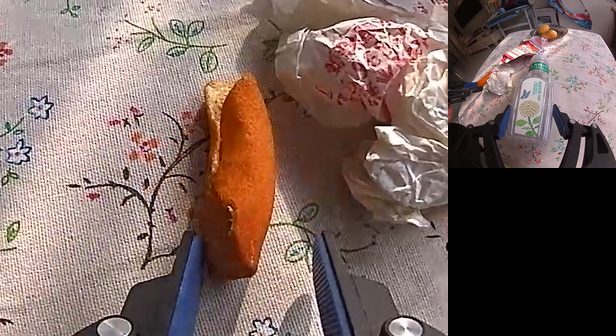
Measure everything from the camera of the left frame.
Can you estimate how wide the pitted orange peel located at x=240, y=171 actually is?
2.1cm
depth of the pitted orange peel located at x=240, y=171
11.9cm
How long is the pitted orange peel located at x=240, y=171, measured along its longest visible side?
6.4cm
